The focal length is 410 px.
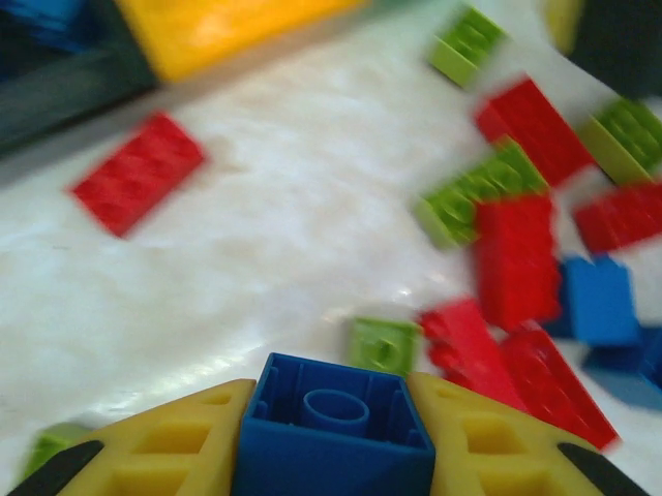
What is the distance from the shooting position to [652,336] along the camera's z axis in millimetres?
191

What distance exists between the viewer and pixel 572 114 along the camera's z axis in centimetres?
25.1

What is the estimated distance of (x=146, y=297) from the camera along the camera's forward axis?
0.210 metres

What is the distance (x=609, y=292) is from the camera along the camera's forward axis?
196 mm

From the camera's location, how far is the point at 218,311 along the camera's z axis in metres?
0.212

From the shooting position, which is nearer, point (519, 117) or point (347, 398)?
point (347, 398)

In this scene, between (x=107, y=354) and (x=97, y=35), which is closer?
(x=107, y=354)

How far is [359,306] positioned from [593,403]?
0.121 m

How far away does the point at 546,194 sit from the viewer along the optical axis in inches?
7.72

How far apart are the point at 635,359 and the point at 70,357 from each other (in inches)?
10.74

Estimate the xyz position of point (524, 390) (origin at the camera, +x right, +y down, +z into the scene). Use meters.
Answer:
(0.097, 0.067, 0.194)

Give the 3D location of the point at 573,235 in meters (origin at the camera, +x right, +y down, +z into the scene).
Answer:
(0.145, -0.010, 0.235)

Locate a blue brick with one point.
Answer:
(331,455)

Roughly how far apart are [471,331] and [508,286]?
28 mm

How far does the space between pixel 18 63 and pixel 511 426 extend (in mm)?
289

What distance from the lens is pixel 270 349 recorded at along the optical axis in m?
0.210

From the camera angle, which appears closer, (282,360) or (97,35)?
(282,360)

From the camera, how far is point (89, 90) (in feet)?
0.626
